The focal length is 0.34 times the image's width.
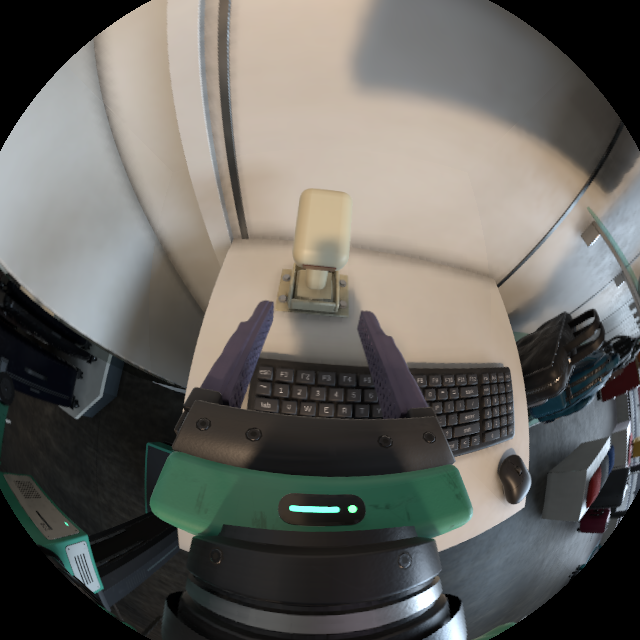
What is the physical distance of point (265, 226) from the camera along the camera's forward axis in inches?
14.11

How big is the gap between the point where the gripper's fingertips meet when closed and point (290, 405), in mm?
127

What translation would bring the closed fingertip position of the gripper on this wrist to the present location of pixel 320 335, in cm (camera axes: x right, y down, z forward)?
(0.3, 2.5, 13.8)

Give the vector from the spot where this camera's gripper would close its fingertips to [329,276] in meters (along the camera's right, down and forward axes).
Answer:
(0.017, -0.062, 0.156)

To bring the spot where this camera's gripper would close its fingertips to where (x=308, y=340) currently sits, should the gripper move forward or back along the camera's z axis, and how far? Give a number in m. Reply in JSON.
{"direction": "forward", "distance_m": 0.133}

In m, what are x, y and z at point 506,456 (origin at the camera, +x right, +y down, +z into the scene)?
(0.331, 0.242, 0.230)

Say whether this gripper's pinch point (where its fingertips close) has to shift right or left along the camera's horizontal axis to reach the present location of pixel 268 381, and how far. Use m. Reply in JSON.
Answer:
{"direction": "left", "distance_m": 0.060}

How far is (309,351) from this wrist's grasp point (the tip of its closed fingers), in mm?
134

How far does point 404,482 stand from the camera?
4.1 centimetres

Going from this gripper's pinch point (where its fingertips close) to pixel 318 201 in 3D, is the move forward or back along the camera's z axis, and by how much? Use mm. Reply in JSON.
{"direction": "forward", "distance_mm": 25}

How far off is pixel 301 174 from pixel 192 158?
16.6 centimetres

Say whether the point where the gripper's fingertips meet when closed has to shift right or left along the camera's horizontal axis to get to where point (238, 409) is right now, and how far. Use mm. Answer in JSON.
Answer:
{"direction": "left", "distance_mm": 22}

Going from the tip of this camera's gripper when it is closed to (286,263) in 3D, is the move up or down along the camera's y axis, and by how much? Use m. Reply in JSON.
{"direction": "up", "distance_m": 0.093}

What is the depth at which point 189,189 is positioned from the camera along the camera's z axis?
1.045 ft

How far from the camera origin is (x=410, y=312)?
340mm

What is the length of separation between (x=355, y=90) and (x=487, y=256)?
40.8cm

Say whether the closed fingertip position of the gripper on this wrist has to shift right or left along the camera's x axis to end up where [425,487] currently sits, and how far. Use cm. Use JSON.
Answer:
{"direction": "right", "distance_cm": 2.9}

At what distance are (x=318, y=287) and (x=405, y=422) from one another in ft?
0.846

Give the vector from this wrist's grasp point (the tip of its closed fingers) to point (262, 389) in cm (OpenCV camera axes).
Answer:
(-6.5, 8.5, 7.3)

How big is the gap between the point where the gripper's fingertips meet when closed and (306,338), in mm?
138
